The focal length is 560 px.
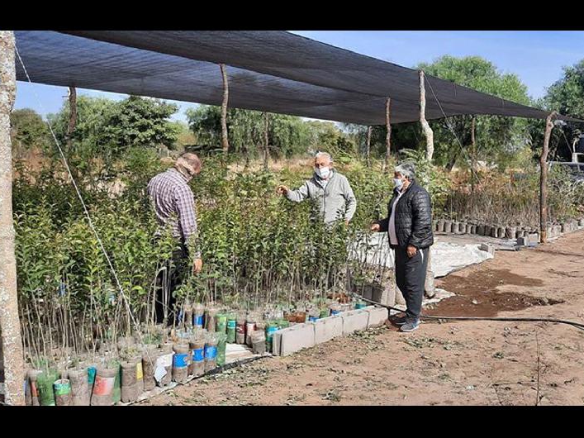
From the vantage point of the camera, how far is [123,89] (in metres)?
8.53

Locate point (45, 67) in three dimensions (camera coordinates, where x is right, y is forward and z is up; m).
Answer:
(-2.89, 6.64, 1.77)

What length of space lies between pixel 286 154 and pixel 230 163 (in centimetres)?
1905

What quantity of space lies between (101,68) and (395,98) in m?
4.84

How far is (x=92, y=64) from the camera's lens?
6.41 meters

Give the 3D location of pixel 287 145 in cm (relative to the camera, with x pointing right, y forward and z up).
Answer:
(-24, 2706, 352)

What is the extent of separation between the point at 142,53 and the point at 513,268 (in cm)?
542

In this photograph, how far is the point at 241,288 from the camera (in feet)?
16.9

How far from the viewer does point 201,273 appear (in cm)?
414

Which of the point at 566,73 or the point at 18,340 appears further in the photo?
the point at 566,73

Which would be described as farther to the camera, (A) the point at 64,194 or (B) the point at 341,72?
(B) the point at 341,72

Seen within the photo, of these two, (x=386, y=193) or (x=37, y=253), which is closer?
(x=37, y=253)

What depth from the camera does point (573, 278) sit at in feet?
22.9

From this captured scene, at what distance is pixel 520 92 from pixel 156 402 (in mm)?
28182

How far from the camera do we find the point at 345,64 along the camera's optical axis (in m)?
6.12

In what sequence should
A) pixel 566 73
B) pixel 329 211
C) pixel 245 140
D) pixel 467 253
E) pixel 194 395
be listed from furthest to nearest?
pixel 566 73, pixel 245 140, pixel 467 253, pixel 329 211, pixel 194 395

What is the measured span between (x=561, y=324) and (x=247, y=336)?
2.78m

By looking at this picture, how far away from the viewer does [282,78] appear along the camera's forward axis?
7.57 metres

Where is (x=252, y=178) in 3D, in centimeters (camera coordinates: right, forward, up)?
(-42, 593, 42)

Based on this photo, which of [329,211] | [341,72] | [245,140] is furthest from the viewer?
[245,140]

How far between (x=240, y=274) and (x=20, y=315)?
1899 millimetres

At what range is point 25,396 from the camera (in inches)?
117

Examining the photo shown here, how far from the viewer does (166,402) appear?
3196 millimetres
